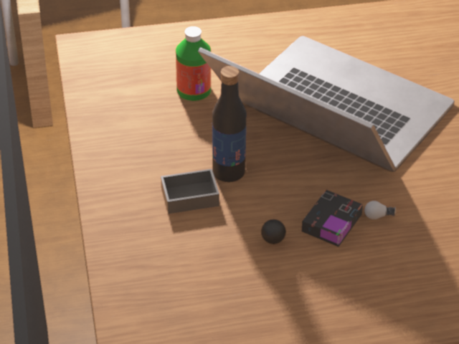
Prompt: I want to know how far the ball @ [273, 231] is from the camera.
(A) 2.09 m
(B) 3.96 m
(C) 1.10 m
Response: (A)

Prompt: I want to know how far the surface at [190, 85] is from the camera.
(A) 2.37 m
(B) 1.11 m
(C) 5.04 m
Response: (A)

Prompt: I want to know how far the bulb @ [378, 210] is from the camera.
(A) 4.85 m
(B) 7.30 m
(C) 2.15 m
(D) 3.23 m
Response: (C)

Prompt: I want to know how far the surface at [51, 71] is from the camera.
(A) 3.94 m
(B) 5.91 m
Response: (A)

Prompt: I want to know how far the tray @ [190, 190] is from the camera.
(A) 1.44 m
(B) 3.39 m
(C) 2.21 m
Response: (C)

Prompt: I want to know how far the box @ [332, 218] is from the camera.
(A) 8.76 m
(B) 4.32 m
(C) 2.13 m
Response: (C)

Prompt: Less than 1 m between the lens and the surface at [243, 92]?
(A) Yes
(B) No
Response: (B)

Prompt: How far away from the viewer does the surface at [199, 176] sit?
(A) 2.21 m
(B) 3.95 m
Response: (A)

